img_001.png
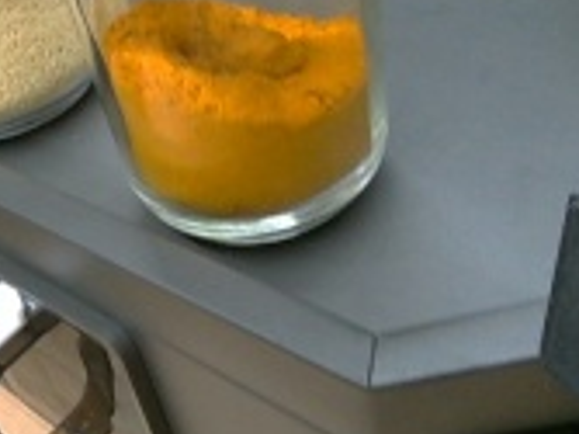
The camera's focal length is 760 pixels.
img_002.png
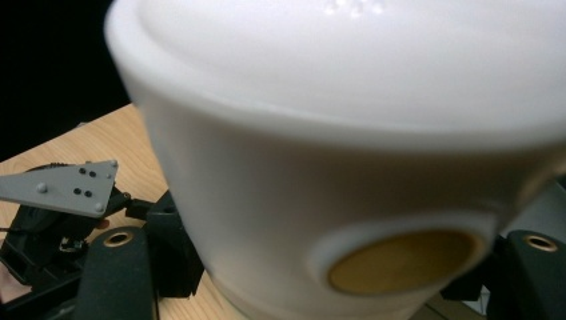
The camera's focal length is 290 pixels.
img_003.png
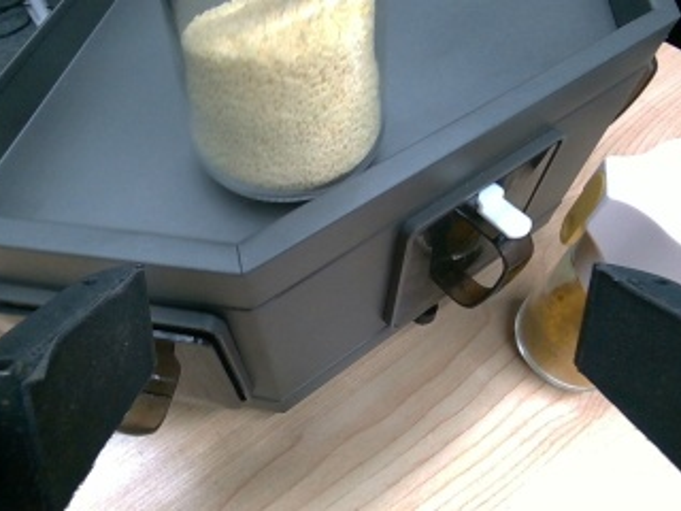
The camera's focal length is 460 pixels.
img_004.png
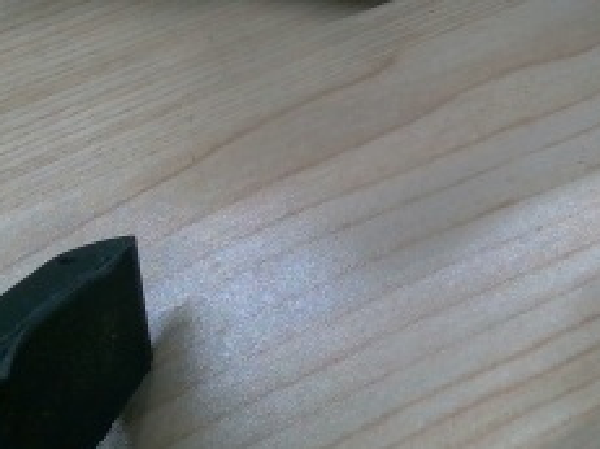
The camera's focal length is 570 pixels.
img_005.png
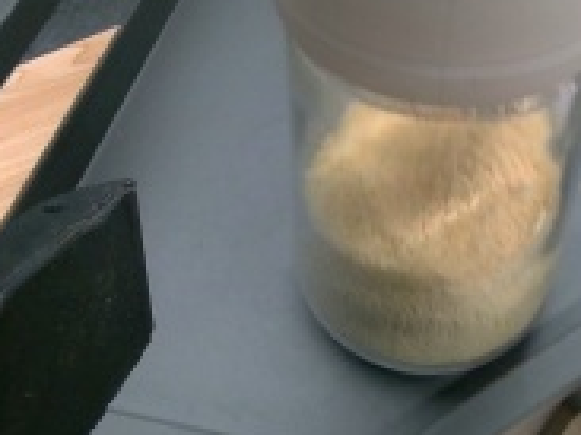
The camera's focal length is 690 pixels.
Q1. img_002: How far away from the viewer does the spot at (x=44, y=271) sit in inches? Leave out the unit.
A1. 7.4

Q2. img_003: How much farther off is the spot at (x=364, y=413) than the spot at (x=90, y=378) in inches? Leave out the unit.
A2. 6.5

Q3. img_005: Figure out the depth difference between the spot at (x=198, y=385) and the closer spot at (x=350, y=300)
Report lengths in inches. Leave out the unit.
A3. 1.2

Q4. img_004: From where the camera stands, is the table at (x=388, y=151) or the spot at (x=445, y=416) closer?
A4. spot at (x=445, y=416)

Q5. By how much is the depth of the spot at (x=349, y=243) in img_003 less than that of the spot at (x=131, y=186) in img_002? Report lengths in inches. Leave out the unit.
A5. 7.7

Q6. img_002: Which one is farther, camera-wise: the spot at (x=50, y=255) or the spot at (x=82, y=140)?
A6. spot at (x=82, y=140)

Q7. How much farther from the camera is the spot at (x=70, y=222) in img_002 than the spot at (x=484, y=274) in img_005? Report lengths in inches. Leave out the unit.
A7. 2.9

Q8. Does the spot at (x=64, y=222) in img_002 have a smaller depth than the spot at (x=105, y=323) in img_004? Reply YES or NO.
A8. NO

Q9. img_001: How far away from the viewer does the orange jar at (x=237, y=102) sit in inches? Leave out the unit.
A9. 5.4

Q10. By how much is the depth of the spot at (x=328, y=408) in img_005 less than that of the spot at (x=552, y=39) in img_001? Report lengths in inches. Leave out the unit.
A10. 1.8

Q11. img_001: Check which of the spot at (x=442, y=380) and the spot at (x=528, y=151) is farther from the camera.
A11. spot at (x=528, y=151)

